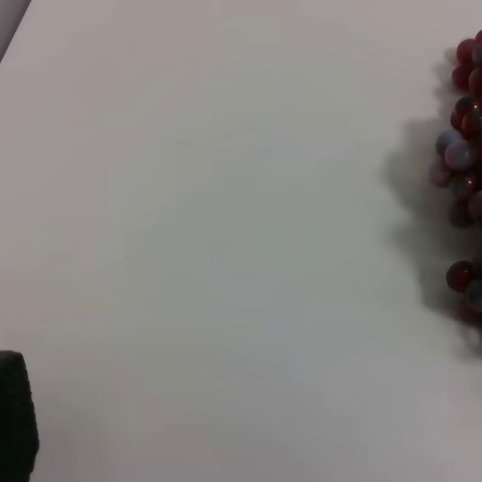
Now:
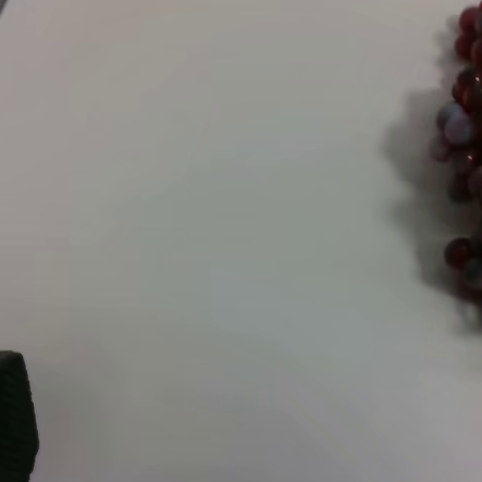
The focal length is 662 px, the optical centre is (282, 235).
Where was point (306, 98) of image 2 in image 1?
[307, 126]
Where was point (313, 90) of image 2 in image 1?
[314, 119]
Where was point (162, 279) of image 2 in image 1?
[164, 302]
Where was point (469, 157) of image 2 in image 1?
[469, 181]
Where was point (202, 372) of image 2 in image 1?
[204, 395]
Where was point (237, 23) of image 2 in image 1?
[240, 55]
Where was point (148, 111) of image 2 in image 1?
[152, 138]
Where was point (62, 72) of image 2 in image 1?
[68, 101]
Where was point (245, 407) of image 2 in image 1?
[246, 431]
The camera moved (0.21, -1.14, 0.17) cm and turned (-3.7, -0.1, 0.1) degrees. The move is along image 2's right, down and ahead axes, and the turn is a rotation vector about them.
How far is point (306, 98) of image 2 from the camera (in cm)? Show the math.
Match in image 1: (307, 126)
Lens distortion: small
Corrected for the turn = (307, 126) rotated by (3.7, 0.1, -0.1) degrees = (308, 82)
Parallax in y = 82 − 98 = -16 px
Pixels from centre = 82 − 235 = -153 px
Depth = (focal length × move down − pixels from centre × move ahead) ÷ parallax = (662 × (-1.14) − (-153) × 0.17) ÷ (-16) = (-754.68 − (-26.01)) ÷ (-16) = -728.67 ÷ (-16) = 45.5 cm
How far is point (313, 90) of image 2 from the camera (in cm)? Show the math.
Match in image 1: (314, 119)
Lens distortion: small
Corrected for the turn = (314, 119) rotated by (3.7, 0.1, -0.1) degrees = (315, 74)
Parallax in y = 74 − 90 = -16 px
Pixels from centre = 74 − 235 = -161 px
Depth = (focal length × move down − pixels from centre × move ahead) ÷ parallax = (662 × (-1.14) − (-161) × 0.17) ÷ (-16) = (-754.68 − (-27.37)) ÷ (-16) = -727.31 ÷ (-16) = 45.5 cm
